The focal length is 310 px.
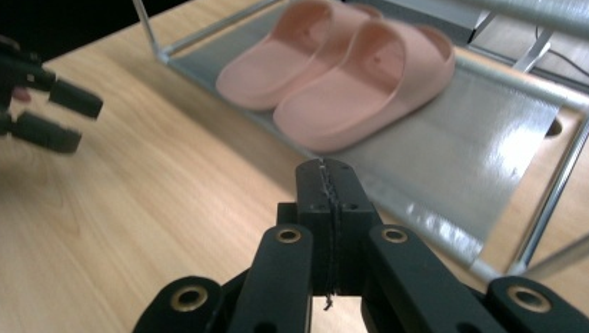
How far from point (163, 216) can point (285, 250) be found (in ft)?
0.821

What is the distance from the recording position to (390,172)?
1.007 ft

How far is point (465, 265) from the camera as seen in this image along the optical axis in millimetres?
247

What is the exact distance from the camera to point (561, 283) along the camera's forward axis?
240 mm

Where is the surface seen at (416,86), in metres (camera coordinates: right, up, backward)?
(0.129, 0.085, -0.327)

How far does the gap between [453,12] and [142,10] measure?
1.605 metres

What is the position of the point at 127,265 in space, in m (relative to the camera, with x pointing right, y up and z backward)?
(-0.139, -0.082, -0.258)

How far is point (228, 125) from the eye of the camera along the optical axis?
355 mm

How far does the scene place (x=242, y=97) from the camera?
33.9 centimetres

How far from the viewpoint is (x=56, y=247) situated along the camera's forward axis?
26.9 cm

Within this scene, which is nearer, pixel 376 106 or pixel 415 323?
pixel 415 323

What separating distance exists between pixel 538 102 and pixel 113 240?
474 millimetres

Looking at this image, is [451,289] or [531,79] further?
[531,79]

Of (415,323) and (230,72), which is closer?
(415,323)

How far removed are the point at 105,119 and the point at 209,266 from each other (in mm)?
235

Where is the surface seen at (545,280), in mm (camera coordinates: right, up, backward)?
(198, -90, -243)

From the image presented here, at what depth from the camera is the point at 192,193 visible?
0.300m

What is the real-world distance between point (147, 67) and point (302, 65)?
0.220m

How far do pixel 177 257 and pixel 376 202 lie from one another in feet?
0.593

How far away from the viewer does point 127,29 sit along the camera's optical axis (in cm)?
49.3

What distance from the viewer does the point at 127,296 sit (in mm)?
242

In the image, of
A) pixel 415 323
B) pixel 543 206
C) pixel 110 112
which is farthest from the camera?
pixel 110 112

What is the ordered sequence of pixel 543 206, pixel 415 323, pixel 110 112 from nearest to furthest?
pixel 415 323 → pixel 543 206 → pixel 110 112
